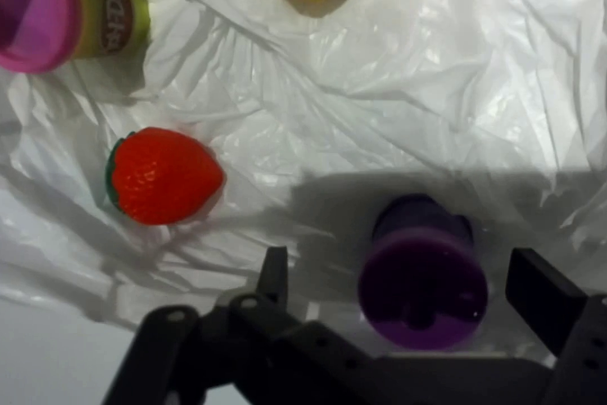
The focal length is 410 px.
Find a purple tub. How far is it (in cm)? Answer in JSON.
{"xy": [423, 286], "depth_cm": 14.4}
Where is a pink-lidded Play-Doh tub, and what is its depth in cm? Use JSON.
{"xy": [30, 32], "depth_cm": 14.8}
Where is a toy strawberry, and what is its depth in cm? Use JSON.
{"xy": [164, 178], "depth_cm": 17.1}
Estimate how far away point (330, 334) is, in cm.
9.4
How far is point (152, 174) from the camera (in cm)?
16.8
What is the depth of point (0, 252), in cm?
16.8
